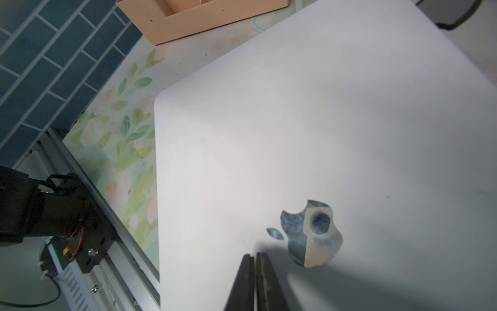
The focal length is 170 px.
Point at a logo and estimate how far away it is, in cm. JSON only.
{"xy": [309, 229], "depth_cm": 9.7}
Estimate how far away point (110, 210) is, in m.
0.314
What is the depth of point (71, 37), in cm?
42.8
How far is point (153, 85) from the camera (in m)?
0.391
